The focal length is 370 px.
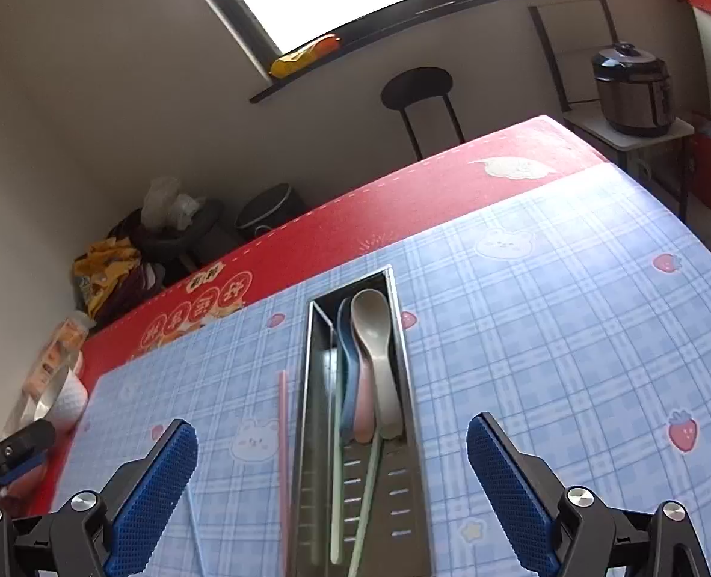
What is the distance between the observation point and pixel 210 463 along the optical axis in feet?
1.11

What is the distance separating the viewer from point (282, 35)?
3.722 feet

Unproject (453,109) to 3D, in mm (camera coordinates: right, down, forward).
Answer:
(352, -636, 1174)

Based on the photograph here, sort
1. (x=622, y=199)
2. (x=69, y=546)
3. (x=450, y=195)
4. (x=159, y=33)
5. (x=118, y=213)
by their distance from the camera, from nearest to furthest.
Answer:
(x=69, y=546) < (x=622, y=199) < (x=450, y=195) < (x=159, y=33) < (x=118, y=213)

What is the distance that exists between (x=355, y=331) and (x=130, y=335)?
0.60 m

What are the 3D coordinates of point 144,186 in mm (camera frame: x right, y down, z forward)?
(-845, -441, 1305)

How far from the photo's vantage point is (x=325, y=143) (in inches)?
49.46

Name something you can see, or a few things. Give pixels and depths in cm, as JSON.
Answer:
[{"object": "tray", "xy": [302, 469], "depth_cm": 24.5}, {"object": "blue chopstick", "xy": [200, 554], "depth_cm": 25.7}]

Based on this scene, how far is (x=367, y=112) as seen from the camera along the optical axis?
1186mm

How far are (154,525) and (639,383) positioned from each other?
11.36 inches

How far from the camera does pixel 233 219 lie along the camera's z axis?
1417 millimetres

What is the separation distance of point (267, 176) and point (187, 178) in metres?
0.32

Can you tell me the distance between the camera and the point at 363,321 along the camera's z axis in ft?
1.13

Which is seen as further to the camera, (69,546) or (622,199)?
(622,199)

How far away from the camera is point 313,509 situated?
234 mm

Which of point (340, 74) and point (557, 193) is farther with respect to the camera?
point (340, 74)

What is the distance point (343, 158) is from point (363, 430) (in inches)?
45.94

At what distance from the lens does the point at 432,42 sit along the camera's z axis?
103.0cm
